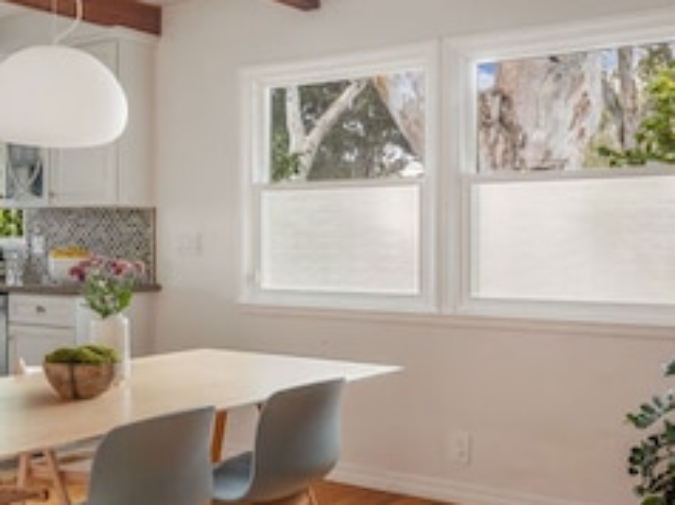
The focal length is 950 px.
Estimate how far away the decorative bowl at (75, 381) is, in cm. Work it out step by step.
Edge pixels: (44, 378), (117, 378)
True size ≈ 20.3 cm
Size in the image = 117 - 44 = 73 px
Depth = focal length * true size / size in the image = 950 * 20.3 / 73 = 264.2 cm
